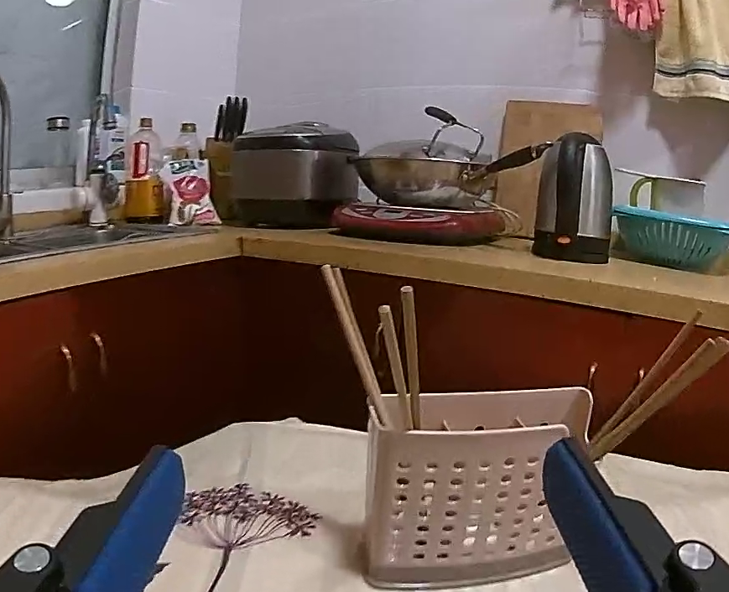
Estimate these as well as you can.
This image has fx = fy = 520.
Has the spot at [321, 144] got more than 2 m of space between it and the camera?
no
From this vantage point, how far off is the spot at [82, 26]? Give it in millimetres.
1273 mm
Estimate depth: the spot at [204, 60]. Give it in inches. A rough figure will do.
60 in
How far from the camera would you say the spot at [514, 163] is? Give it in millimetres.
883 mm
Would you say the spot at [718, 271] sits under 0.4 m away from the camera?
no
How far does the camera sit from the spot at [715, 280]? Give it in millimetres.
799 mm
